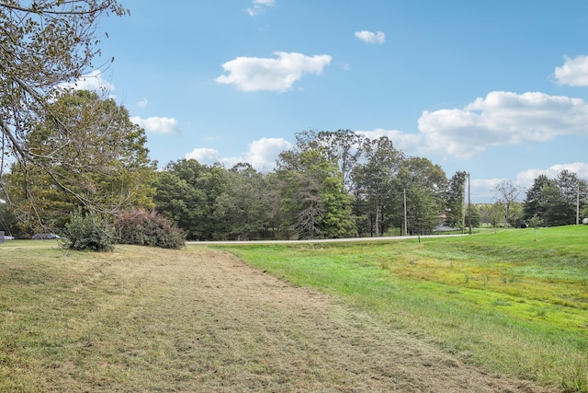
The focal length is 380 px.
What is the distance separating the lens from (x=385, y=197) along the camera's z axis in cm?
4972

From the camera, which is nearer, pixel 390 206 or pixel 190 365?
pixel 190 365

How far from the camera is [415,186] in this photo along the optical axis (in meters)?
50.0

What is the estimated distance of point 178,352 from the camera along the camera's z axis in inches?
176

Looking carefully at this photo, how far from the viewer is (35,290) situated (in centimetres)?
629

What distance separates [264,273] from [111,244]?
5.54 m

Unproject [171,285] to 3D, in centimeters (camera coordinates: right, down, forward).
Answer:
(-272, 198, 855)

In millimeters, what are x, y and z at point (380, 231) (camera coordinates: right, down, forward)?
(12181, 4898, 54000)

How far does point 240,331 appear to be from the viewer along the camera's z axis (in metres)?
5.29

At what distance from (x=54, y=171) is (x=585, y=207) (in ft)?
189

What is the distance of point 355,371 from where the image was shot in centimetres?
403

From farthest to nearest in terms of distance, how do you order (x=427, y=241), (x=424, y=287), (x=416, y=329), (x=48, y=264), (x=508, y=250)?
(x=427, y=241) → (x=508, y=250) → (x=424, y=287) → (x=48, y=264) → (x=416, y=329)

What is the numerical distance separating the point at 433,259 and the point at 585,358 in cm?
1738

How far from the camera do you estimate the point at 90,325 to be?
521 cm

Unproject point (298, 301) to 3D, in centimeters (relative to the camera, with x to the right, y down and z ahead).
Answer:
(8, 206, 756)

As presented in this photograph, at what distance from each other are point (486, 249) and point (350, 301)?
1952 cm

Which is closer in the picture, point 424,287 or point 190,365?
point 190,365

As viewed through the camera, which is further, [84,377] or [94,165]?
[94,165]

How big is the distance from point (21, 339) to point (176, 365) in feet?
6.18

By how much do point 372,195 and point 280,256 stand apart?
30.4 m

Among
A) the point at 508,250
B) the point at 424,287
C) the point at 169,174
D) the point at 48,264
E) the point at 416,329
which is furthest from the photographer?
the point at 169,174

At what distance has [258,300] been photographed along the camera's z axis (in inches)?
295

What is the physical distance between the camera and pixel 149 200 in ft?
96.5
